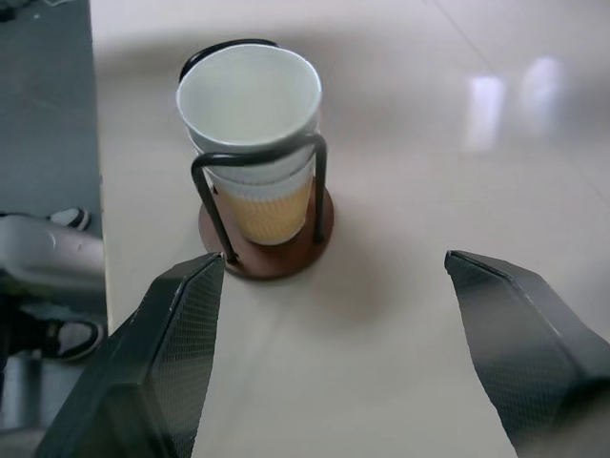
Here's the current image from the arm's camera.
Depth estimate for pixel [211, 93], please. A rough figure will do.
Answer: About 0.18 m.
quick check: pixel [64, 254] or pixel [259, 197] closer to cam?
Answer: Pixel [259, 197] is the nearer one.
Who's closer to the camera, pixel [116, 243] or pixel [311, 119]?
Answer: Pixel [311, 119], it seems.
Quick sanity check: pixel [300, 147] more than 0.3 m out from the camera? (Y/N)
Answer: N
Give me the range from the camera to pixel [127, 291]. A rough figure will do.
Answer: The depth is 0.27 m.
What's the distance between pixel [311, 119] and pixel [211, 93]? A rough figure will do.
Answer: Best guess: 0.05 m.
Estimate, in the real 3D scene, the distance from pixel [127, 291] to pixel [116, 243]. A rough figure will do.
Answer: 0.04 m or so.
